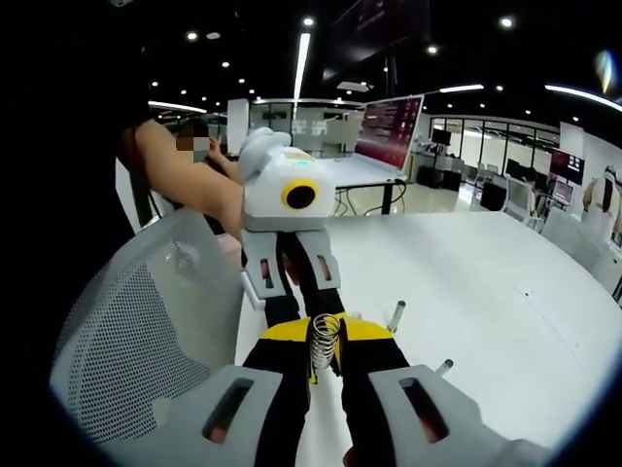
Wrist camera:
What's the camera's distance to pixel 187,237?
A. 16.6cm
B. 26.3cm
B. 26.3cm
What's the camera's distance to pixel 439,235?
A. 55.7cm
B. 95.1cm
A. 55.7cm
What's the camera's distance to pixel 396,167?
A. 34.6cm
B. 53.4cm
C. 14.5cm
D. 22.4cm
B. 53.4cm
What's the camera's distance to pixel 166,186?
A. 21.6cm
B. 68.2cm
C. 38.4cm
A. 21.6cm
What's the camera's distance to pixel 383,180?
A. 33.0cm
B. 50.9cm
B. 50.9cm
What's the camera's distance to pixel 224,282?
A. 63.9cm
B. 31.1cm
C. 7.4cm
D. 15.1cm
B. 31.1cm
